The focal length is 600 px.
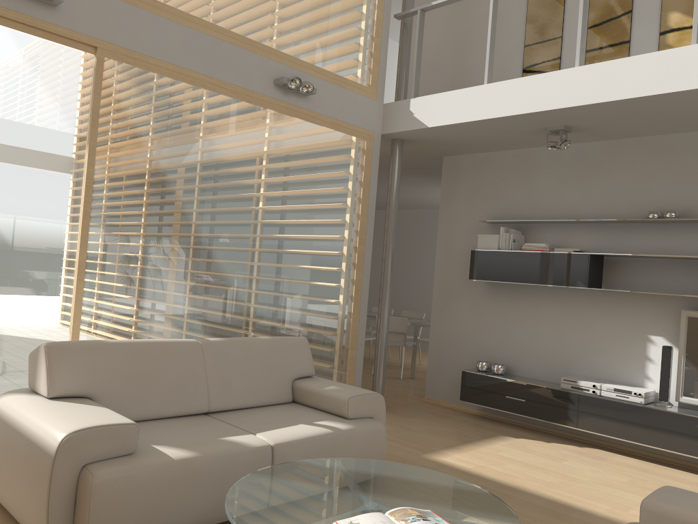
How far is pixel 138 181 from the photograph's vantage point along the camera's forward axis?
4160mm

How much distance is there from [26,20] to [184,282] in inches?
76.1

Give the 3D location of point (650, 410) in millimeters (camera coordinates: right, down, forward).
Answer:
(2372, 1166, 4753)

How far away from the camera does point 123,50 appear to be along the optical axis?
405 cm

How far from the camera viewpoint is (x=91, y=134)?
392cm

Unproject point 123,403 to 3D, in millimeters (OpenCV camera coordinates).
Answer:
(-1189, 744, 3180)

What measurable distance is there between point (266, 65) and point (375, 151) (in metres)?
1.44

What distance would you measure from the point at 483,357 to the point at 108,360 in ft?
13.2

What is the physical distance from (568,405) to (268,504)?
3598mm

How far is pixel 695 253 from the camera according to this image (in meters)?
4.88

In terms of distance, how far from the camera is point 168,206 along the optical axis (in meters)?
4.33

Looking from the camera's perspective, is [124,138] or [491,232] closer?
[124,138]

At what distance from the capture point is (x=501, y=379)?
18.6 ft

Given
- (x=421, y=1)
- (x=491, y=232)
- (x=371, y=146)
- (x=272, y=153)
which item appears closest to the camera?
(x=272, y=153)

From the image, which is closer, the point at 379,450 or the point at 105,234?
the point at 379,450

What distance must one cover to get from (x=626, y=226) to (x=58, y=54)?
15.1 ft

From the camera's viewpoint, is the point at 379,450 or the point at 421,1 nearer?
the point at 379,450

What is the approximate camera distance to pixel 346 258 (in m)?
5.63

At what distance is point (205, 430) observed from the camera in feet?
10.5

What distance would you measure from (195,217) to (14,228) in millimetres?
1226

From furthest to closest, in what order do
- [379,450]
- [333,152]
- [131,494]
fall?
[333,152]
[379,450]
[131,494]

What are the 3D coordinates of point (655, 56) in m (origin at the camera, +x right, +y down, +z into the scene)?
(2.11, -1.41, 4.15)

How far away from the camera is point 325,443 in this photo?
3.35m
